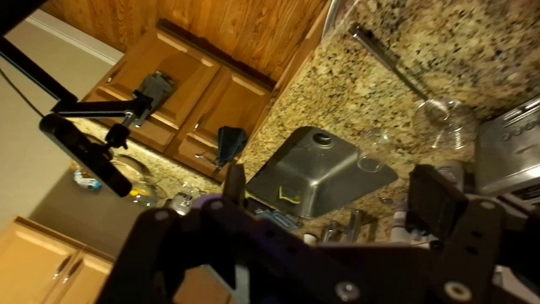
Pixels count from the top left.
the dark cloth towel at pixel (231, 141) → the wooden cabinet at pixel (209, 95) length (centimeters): 37
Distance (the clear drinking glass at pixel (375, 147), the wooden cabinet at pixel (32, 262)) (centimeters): 163
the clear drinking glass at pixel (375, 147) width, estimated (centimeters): 9
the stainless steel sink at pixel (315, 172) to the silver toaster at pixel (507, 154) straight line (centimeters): 105
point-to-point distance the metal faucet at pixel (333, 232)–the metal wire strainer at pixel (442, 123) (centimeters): 85
